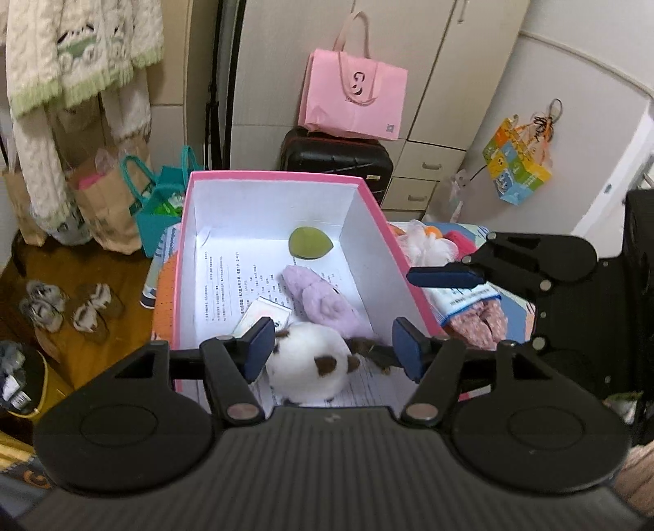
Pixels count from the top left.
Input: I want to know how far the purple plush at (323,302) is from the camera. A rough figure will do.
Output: 11 in
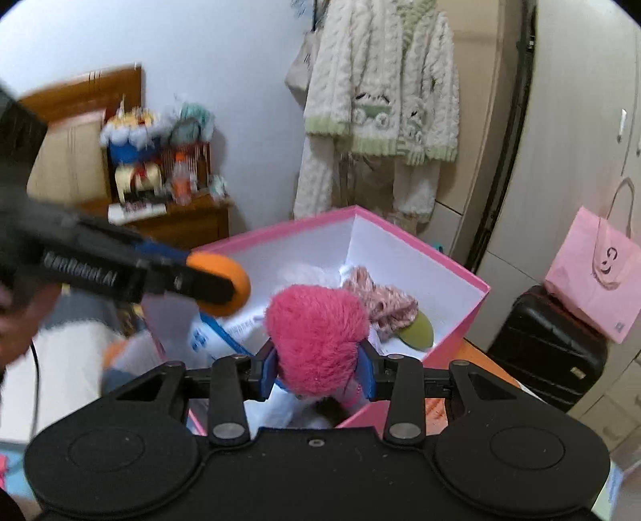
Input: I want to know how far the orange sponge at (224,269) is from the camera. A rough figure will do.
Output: 7 in
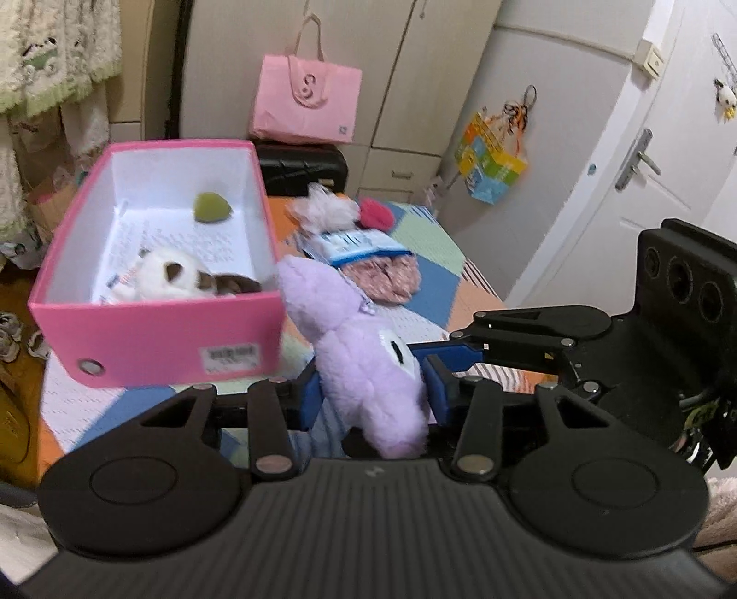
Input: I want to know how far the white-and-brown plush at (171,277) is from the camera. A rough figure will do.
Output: 10 in
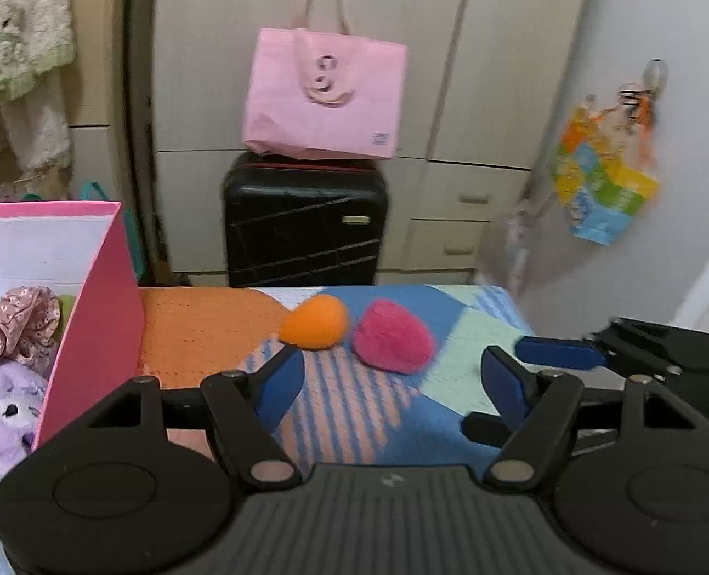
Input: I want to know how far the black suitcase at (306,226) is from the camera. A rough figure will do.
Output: 32 in
